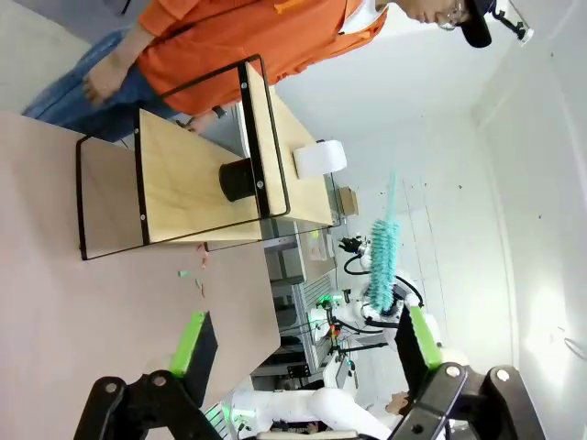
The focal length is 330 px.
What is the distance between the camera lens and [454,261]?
336.9cm

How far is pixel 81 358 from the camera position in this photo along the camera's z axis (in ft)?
1.340

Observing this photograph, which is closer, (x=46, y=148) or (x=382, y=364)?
(x=46, y=148)

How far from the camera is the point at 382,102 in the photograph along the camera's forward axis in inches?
116.04

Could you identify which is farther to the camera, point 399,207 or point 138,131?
point 399,207

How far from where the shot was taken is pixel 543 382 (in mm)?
2303

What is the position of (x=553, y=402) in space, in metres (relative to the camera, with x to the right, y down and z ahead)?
(2.366, 1.625, 2.036)

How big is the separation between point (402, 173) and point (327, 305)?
1.876 m

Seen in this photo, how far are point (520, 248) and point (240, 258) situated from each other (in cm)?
298.7

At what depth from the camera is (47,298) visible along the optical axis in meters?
0.378

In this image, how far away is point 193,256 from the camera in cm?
78.8

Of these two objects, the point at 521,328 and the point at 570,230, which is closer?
the point at 570,230

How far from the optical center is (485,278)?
3.251 m

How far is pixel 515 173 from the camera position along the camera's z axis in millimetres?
2568

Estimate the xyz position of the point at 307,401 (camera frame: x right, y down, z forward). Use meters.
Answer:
(0.042, 0.559, 0.950)

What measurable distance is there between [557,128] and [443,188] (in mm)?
1757

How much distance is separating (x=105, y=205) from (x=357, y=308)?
1871 mm
